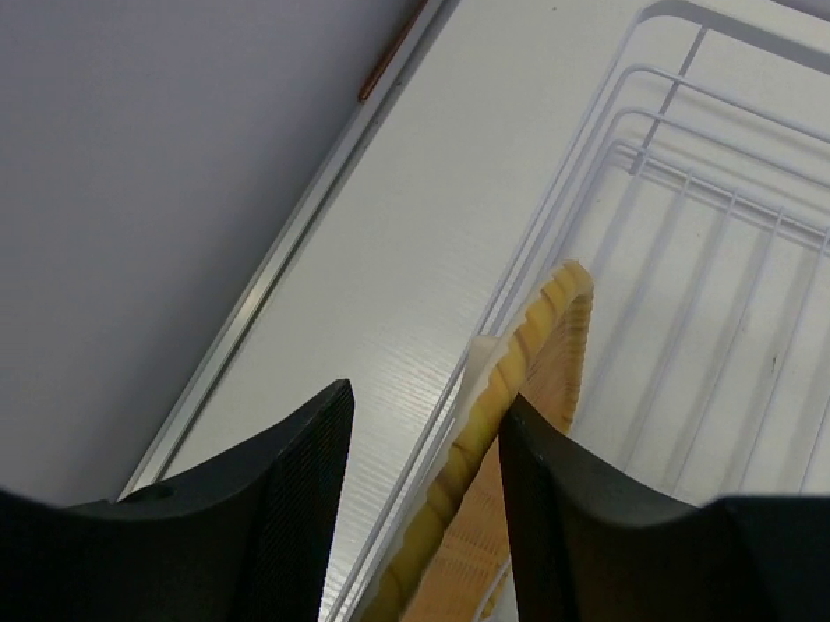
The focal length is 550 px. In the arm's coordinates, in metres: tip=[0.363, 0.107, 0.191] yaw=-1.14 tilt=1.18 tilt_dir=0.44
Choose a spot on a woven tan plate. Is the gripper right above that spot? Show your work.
Woven tan plate: pixel (395, 617)
Spot straight below the gripper: (441, 449)
Gap right in the image ≈ -0.002 m
Gap up in the image ≈ -0.049 m
Image right, in the arm's axes = (cos(yaw), sin(yaw)) = (cos(-1.14), sin(-1.14)) = (0.418, -0.909)
Image up, in the arm's axes = (-sin(yaw), cos(yaw)) = (0.909, 0.418)
Move = gap right * image right + gap up * image up = -0.002 * (0.418, -0.909) + (-0.049) * (0.909, 0.418) = (-0.045, -0.019) m
New position = tip + move = (0.363, 0.107) + (-0.045, -0.019) = (0.318, 0.088) m
Distance to move = sqrt((-0.045)^2 + (-0.019)^2) = 0.049 m
Lined up (within 0.02 m)? 0.049 >= 0.02, so no
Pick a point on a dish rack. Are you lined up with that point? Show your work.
Dish rack: pixel (720, 191)
Spot straight below the gripper: (441, 449)
Gap right in the image ≈ 0.182 m
Gap up in the image ≈ 0.166 m
Image right, in the arm's axes = (cos(yaw), sin(yaw)) = (cos(-1.14), sin(-1.14)) = (0.418, -0.909)
Image up, in the arm's axes = (-sin(yaw), cos(yaw)) = (0.909, 0.418)
Move = gap right * image right + gap up * image up = 0.182 * (0.418, -0.909) + 0.166 * (0.909, 0.418) = (0.227, -0.096) m
New position = tip + move = (0.363, 0.107) + (0.227, -0.096) = (0.590, 0.011) m
Distance to move = sqrt(0.227^2 + (-0.096)^2) = 0.246 m
Lined up (within 0.02 m)? 0.246 >= 0.02, so no
